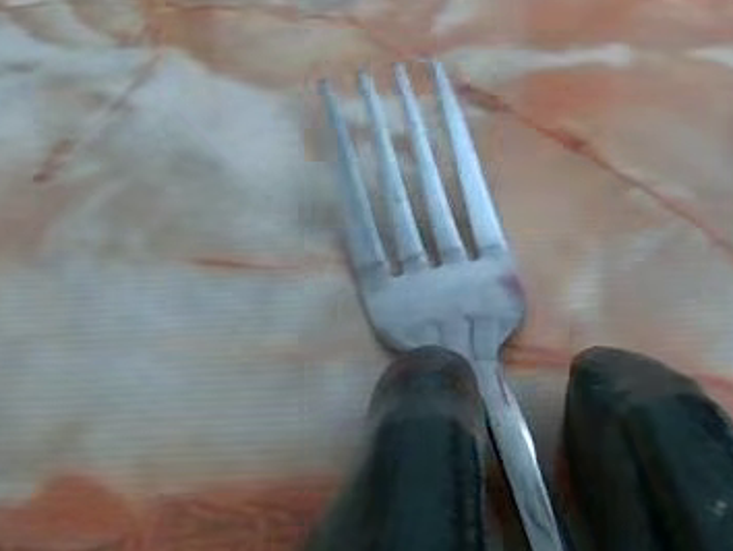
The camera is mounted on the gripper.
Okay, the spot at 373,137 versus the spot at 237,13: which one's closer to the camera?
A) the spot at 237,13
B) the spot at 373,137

B

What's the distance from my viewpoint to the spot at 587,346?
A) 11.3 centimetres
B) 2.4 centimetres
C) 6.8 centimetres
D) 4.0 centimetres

A

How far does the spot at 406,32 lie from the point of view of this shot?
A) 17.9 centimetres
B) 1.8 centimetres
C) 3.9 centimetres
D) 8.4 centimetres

A

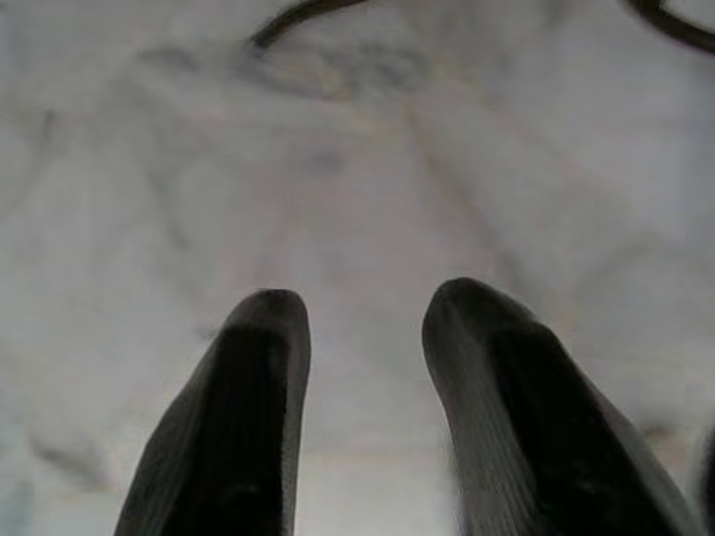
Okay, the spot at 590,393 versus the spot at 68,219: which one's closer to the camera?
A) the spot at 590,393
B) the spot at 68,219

A

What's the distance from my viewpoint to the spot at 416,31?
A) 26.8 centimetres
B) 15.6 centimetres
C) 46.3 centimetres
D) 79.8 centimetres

D

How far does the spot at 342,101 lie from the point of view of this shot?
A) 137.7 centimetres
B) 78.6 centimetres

B

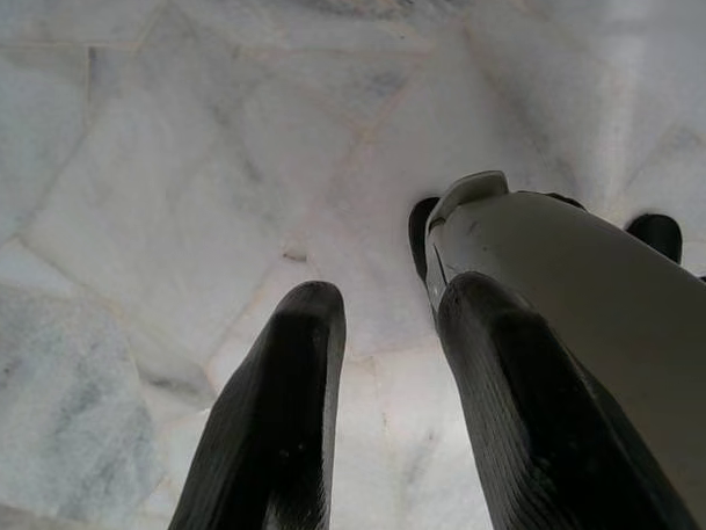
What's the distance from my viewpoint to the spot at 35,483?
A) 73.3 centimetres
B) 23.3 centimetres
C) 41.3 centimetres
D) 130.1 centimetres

A

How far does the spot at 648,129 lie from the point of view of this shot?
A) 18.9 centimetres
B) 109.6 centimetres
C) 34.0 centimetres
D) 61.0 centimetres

D

